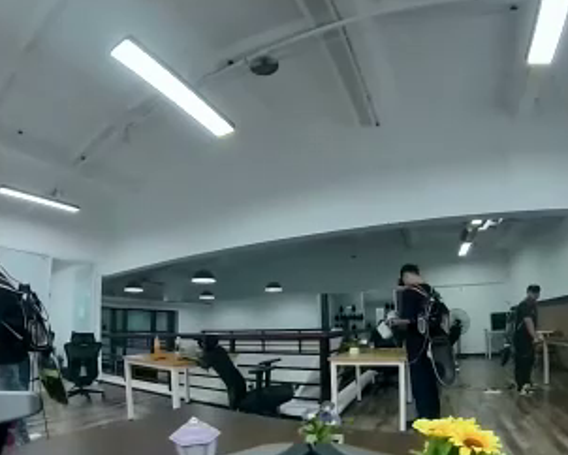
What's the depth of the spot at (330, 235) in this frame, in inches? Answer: about 126.3 in
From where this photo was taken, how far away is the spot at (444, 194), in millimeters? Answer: about 2610 mm
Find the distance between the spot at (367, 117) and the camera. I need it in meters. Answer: about 3.084 m
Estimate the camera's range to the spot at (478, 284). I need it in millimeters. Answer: about 4362 mm
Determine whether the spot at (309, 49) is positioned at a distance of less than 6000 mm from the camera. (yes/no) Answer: yes
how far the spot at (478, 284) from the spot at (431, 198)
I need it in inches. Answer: about 116.0 in
